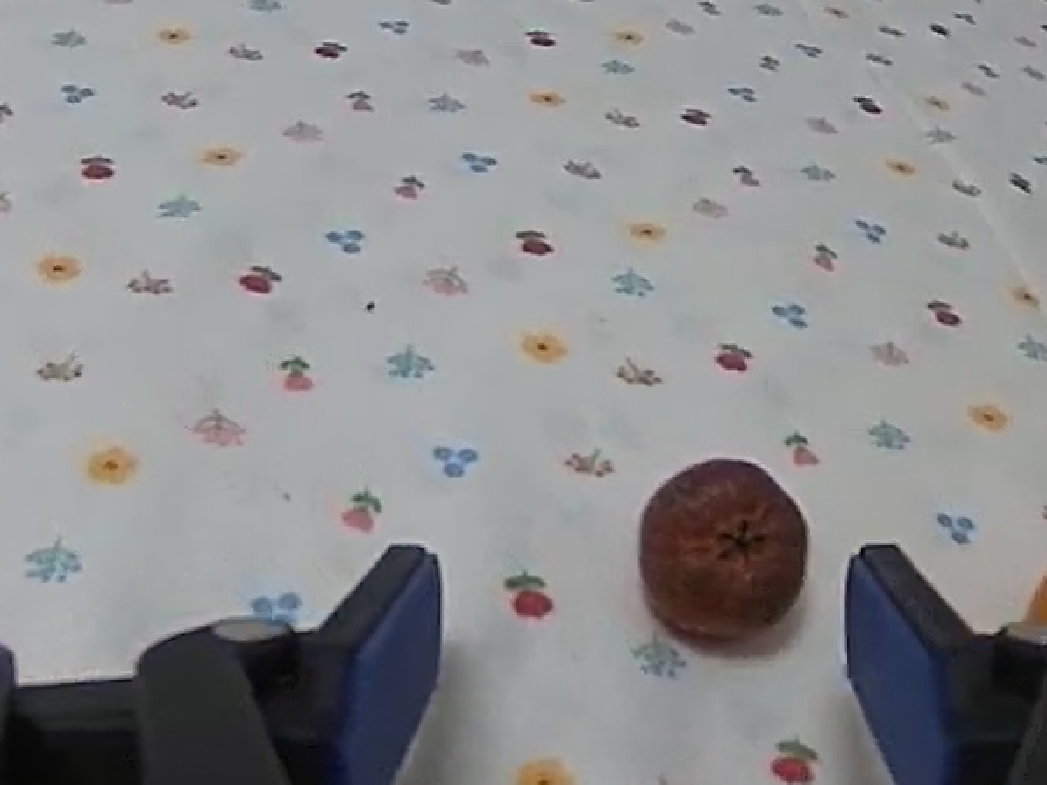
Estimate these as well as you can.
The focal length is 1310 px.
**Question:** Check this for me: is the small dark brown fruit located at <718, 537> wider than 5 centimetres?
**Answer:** no

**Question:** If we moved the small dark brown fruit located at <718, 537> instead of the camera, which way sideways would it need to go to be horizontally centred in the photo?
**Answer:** left

